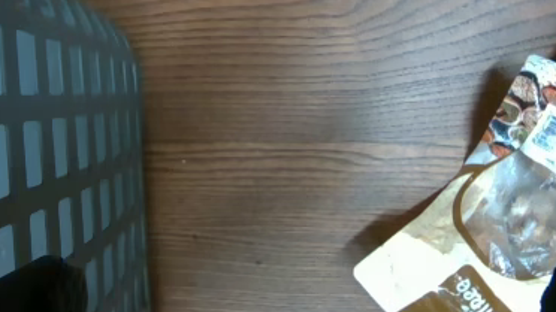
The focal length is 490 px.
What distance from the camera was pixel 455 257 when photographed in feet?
1.07

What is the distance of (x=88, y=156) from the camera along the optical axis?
25.3cm

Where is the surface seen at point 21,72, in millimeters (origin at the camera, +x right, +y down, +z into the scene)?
(-96, -32, 185)

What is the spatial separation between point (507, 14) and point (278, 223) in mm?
236

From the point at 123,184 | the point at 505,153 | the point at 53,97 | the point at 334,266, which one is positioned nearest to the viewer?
the point at 53,97

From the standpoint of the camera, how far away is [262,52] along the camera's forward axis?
37.0 cm

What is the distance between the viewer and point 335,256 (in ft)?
1.26

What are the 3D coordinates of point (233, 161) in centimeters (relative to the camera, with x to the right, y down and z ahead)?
(-3.4, 0.4, 38.4)

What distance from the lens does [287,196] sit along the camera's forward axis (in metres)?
0.38

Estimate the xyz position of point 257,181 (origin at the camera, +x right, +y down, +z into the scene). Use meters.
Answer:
(-0.015, 0.019, 0.384)

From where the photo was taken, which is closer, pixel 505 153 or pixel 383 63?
pixel 505 153

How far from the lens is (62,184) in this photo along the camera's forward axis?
0.719 feet

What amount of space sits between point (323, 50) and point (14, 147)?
0.786ft

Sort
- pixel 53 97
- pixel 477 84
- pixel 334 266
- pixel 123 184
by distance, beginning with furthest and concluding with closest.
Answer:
pixel 334 266 > pixel 477 84 > pixel 123 184 > pixel 53 97

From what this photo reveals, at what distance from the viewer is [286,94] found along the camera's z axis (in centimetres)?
37.2

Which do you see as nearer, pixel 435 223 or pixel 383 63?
pixel 435 223

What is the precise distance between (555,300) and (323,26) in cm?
29.9

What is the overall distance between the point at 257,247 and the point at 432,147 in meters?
0.16

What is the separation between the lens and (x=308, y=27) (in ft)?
1.19

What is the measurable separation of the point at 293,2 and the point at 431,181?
0.17 meters

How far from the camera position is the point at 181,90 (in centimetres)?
38.1

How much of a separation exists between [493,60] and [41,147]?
307 mm

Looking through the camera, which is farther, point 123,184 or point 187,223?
point 187,223
